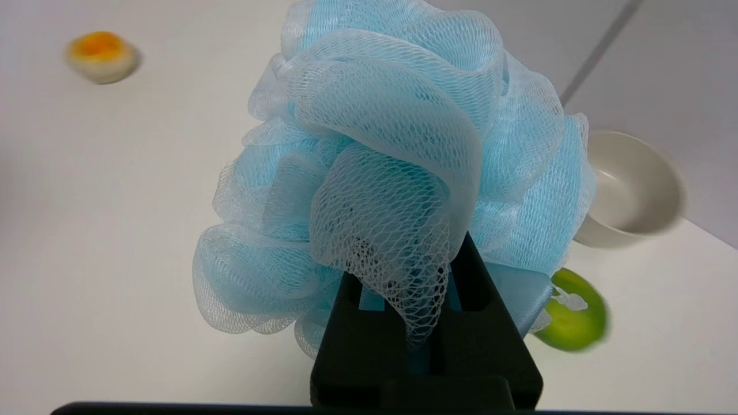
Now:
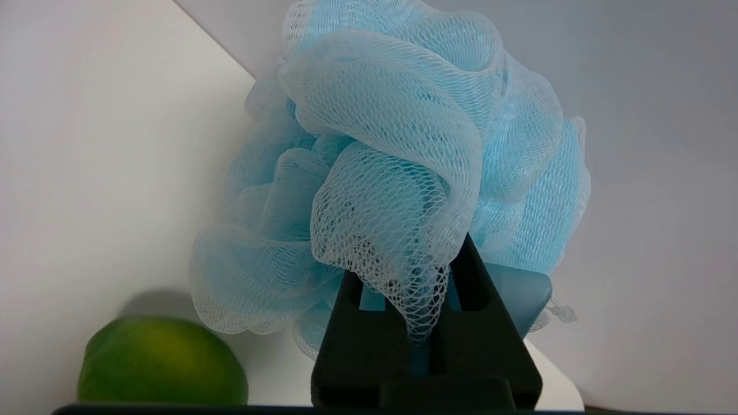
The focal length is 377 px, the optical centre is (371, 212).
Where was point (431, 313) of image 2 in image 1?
on the gripper
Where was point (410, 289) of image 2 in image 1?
moved
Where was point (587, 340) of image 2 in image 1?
out of view
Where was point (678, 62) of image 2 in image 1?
out of view
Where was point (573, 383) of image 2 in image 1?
out of view
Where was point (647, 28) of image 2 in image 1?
out of view
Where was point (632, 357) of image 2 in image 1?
out of view
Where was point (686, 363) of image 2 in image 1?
out of view
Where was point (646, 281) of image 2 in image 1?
out of view
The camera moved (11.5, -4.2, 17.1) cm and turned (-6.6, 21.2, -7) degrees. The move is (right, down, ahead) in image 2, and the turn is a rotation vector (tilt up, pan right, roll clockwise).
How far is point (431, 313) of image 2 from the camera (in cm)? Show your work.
Same point in image 1: it moves with the camera, so can't triangulate
Depth ~ 8.5 cm
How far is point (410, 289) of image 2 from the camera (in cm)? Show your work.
Same point in image 1: it moved, so can't triangulate
Depth ~ 8.5 cm
